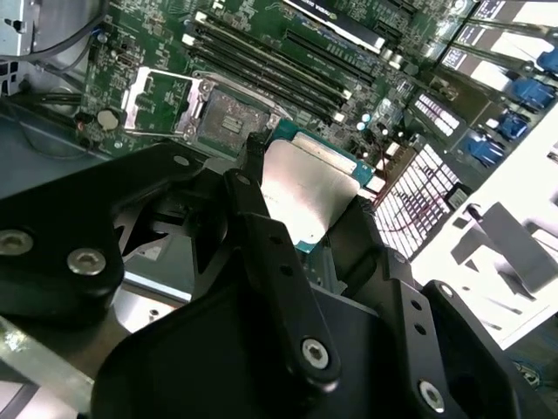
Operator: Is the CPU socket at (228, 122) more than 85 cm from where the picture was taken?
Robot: No.
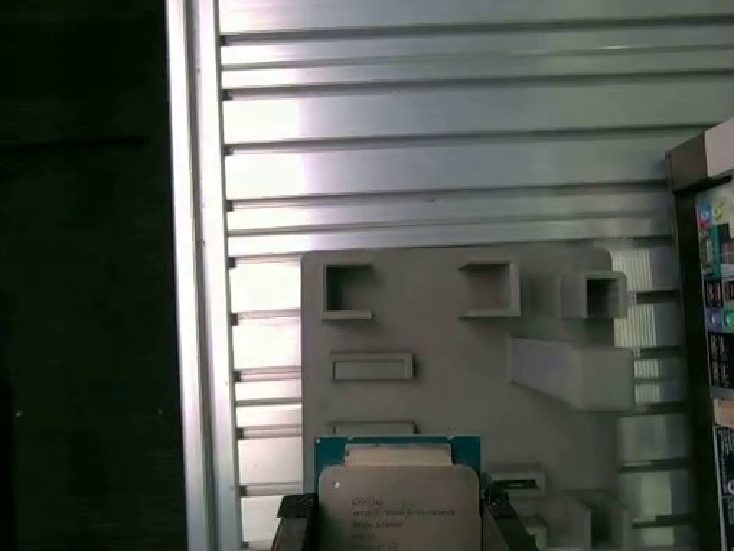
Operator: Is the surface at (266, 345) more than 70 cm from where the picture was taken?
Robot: No.
